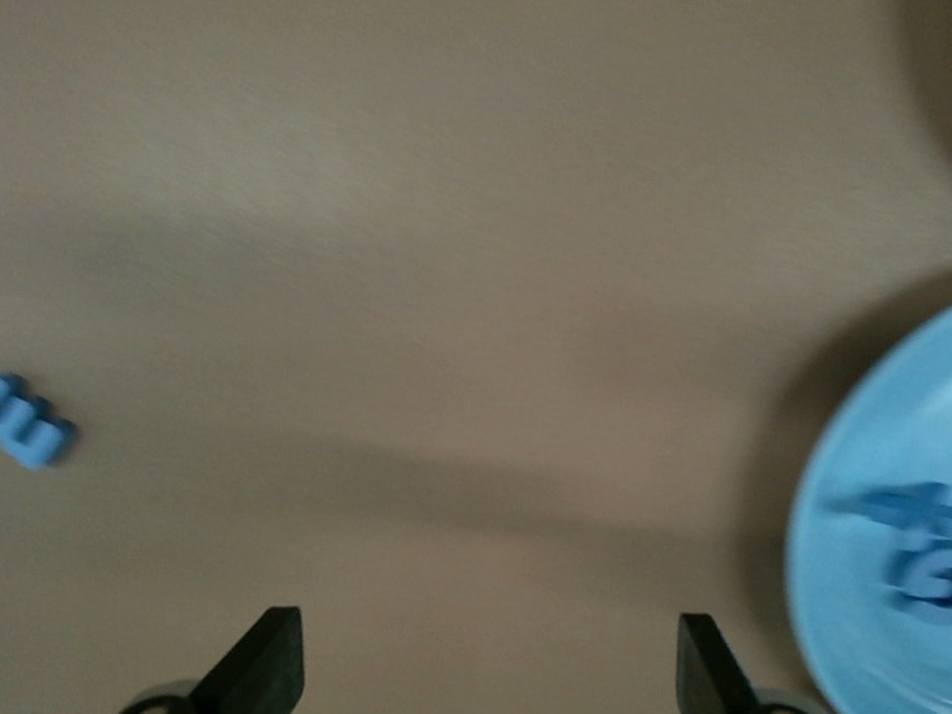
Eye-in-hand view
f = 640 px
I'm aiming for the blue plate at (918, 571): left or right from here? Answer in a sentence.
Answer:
The blue plate at (918, 571) is positioned to the gripper's right.
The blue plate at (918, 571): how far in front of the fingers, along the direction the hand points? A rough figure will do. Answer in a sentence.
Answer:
The along-axis distance from the fingertips to the blue plate at (918, 571) works out to 0.07 m.
